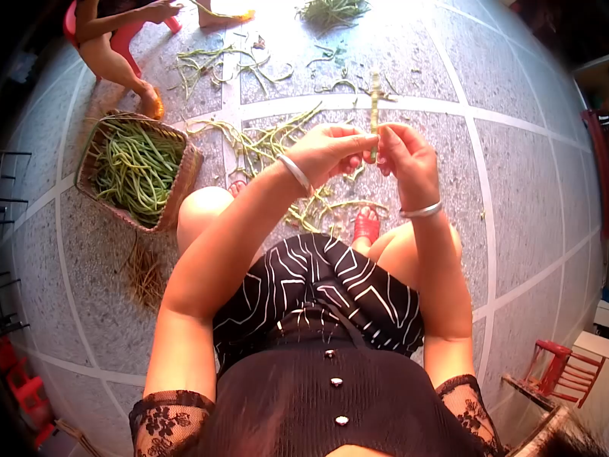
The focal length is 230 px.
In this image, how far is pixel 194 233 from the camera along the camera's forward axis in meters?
0.259

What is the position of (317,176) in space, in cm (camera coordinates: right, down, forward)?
(1.3, -5.6, 25.0)

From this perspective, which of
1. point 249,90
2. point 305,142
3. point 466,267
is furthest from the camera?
point 466,267

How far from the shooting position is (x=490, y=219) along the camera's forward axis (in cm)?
81.7

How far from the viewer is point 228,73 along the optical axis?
714 millimetres

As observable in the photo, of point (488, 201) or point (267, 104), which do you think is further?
point (488, 201)

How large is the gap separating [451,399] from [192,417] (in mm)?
267

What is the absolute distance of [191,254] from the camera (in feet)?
0.763

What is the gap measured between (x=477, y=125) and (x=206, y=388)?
129.4cm

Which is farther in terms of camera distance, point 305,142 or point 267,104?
point 267,104

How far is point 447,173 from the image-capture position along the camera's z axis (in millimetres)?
791

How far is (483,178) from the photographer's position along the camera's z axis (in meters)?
0.811

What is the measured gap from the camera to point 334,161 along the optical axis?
0.246 metres

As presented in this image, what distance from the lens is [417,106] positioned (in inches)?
30.67

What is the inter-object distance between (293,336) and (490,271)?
1003mm

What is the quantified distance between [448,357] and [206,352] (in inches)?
12.08

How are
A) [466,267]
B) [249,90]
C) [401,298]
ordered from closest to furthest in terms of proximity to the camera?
[401,298], [249,90], [466,267]

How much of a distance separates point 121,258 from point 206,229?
750 mm

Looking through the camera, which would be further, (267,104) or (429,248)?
(267,104)

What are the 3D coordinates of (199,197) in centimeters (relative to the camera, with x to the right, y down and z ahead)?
(-14.2, -4.3, 29.2)

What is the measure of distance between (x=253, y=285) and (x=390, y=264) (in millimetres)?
215

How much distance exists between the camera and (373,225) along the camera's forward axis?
2.414 feet

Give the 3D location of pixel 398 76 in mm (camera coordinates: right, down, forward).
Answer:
(375, -645, 772)
